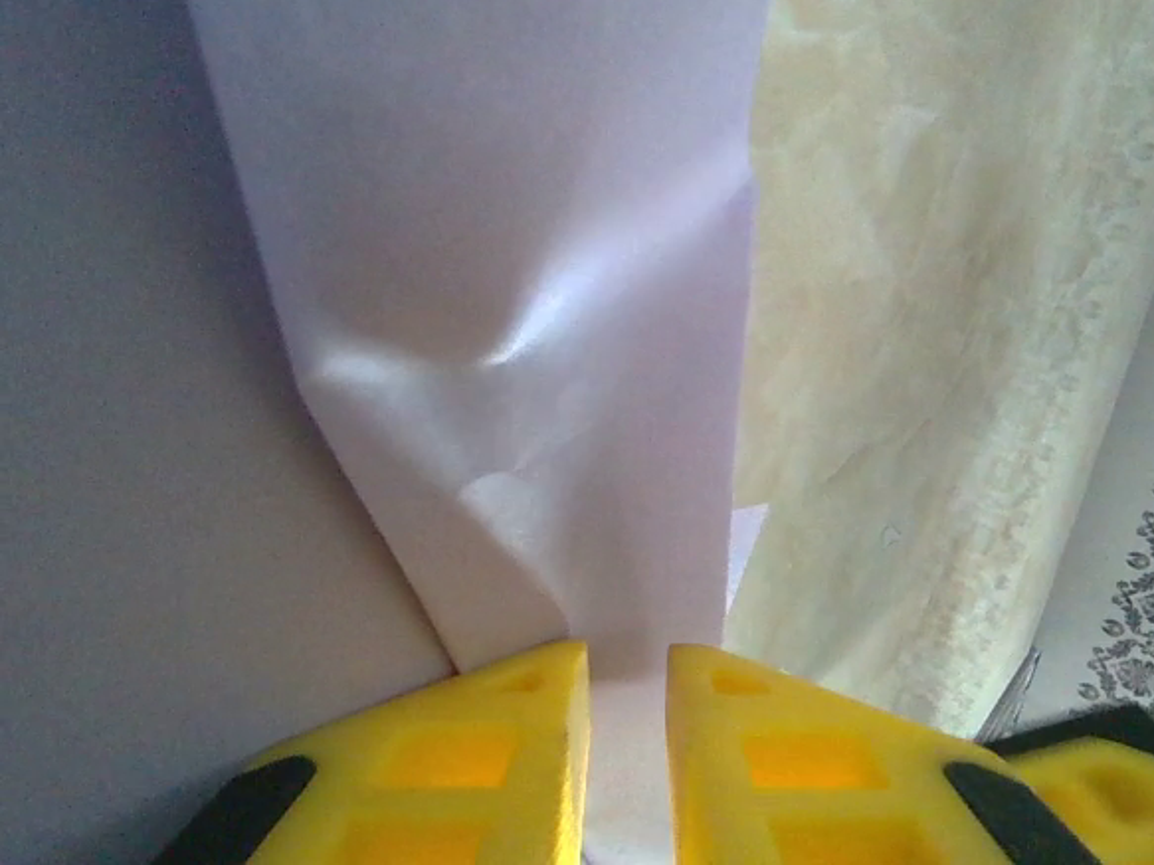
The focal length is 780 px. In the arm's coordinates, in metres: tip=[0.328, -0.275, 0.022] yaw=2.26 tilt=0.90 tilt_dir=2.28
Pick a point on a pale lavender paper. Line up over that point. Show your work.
Pale lavender paper: pixel (485, 113)
Spot straight below the gripper: (606, 668)
Offset right in the picture ≈ -0.010 m
Offset up in the picture ≈ 0.064 m
Picture right, in the arm's axes = (cos(yaw), sin(yaw)) = (cos(2.26), sin(2.26)) = (-0.636, 0.772)
Picture up, in the arm's axes = (-sin(yaw), cos(yaw)) = (-0.772, -0.636)
Move = offset right × picture right + offset up × picture up = -0.010 × (-0.636, 0.772) + 0.064 × (-0.772, -0.636) = (-0.043, -0.048) m
Goal = tip + move = (0.328, -0.275) + (-0.043, -0.048) = (0.285, -0.323) m
Length of the move = √((-0.043)² + (-0.048)²) = 0.064 m
Already lined up (within 0.02 m)? 0.064 ≥ 0.02, so no
